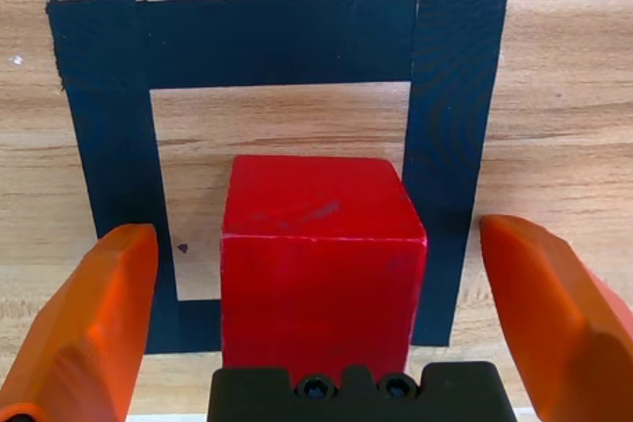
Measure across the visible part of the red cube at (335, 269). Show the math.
Real size ≈ 4.0 cm
Edges: (221, 269), (424, 269)
Size in pixels = 424 - 221 = 203 px
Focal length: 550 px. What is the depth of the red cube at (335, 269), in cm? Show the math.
Distance from the camera = focal length · real size / size in pixels = 550 · 4.0 / 203 = 10.8 cm
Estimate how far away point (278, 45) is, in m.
0.126
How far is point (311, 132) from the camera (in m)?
0.136
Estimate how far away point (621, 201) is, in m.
0.145
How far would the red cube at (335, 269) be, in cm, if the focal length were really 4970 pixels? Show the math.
Distance from the camera = focal length · real size / size in pixels = 4970 · 4.0 / 203 = 97.9 cm
